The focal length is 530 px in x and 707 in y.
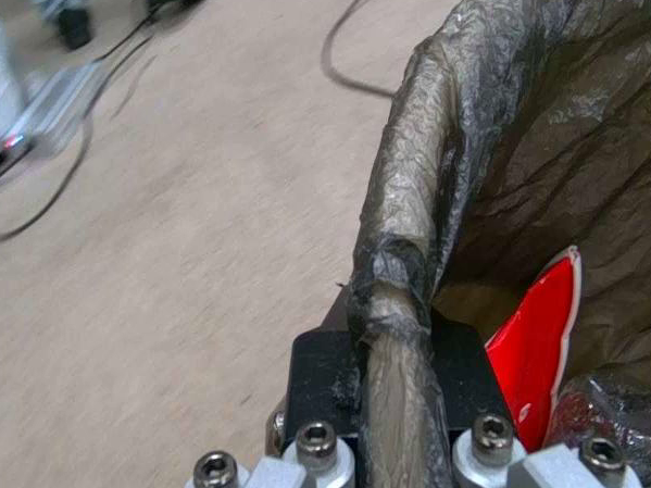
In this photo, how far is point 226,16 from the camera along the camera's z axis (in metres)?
1.430

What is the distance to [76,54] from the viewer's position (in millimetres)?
1510

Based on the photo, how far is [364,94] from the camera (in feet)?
3.429

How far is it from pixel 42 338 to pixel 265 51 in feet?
2.256

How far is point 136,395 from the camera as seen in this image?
72.0cm

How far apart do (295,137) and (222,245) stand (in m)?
0.236

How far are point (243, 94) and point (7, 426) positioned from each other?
661mm

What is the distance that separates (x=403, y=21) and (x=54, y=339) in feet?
2.782

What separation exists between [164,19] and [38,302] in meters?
0.845

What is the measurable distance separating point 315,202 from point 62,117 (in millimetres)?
699

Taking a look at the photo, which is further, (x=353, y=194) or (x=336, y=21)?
(x=336, y=21)

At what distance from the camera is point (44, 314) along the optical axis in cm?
86.7

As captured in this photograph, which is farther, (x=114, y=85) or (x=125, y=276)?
(x=114, y=85)

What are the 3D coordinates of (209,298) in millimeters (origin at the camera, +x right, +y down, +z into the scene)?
(-175, 62, 802)

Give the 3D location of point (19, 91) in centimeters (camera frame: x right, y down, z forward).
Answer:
(-72.3, -26.9, 126.8)

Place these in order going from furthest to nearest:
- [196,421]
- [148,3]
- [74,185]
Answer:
[148,3], [74,185], [196,421]

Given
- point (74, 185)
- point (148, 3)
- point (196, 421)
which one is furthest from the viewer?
point (148, 3)

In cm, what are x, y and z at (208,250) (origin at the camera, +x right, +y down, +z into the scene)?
(-19.1, 0.8, 87.0)

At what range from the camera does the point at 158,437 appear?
67.2 centimetres

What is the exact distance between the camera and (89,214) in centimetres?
101.2

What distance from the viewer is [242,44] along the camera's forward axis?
4.290ft

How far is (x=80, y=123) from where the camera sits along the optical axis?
1.254 meters

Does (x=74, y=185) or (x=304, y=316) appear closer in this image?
(x=304, y=316)
